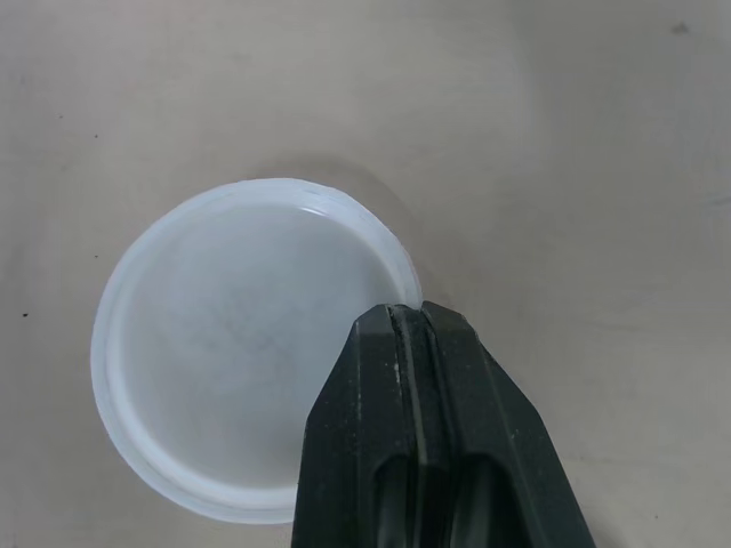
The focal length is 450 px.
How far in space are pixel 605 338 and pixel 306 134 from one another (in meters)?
0.096

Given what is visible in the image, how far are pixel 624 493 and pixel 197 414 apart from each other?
0.334 feet

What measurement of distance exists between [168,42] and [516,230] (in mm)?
118

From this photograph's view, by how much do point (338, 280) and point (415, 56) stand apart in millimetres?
71

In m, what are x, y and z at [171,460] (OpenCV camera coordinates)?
(-0.041, 0.039, 0.093)

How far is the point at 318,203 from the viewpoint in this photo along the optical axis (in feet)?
0.330

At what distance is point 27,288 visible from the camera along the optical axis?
121 millimetres

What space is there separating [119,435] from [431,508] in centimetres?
6.8

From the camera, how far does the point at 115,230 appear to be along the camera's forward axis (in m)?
0.122

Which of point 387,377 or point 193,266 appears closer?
point 387,377

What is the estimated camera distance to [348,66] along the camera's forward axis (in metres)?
0.129

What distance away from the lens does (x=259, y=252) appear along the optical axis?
4.09 inches

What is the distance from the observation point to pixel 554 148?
121 mm

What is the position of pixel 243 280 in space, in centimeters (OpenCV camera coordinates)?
(-2.9, 0.2, 10.4)

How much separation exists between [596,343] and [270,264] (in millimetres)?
83

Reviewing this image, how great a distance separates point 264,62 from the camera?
0.132m

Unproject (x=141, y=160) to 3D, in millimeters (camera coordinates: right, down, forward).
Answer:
(-66, -33, 128)

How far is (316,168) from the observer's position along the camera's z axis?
4.83 inches

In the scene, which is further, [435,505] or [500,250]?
[500,250]

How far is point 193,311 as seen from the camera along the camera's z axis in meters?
0.103

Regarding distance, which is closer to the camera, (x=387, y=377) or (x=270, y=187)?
(x=387, y=377)
